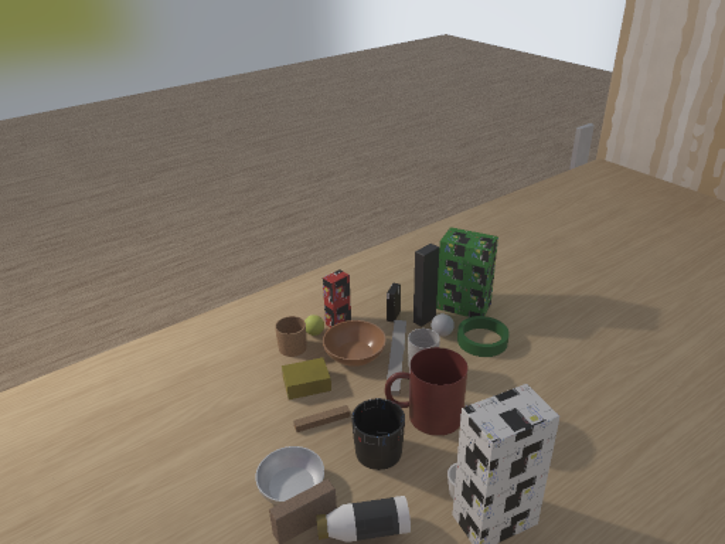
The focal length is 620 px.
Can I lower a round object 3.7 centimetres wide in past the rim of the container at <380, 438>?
Yes.
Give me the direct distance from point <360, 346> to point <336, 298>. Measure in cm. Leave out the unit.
10.1
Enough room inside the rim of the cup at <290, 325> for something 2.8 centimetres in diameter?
Yes.
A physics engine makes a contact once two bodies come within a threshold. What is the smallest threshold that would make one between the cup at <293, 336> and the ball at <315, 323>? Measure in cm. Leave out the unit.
1.0
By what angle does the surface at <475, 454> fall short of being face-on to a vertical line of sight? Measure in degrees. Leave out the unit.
90
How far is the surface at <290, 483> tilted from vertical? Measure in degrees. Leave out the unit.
90
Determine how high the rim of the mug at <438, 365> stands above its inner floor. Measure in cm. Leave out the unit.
9.8
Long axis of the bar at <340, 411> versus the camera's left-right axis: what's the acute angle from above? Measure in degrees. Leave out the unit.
21
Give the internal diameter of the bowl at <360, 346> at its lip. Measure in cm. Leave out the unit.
10.9
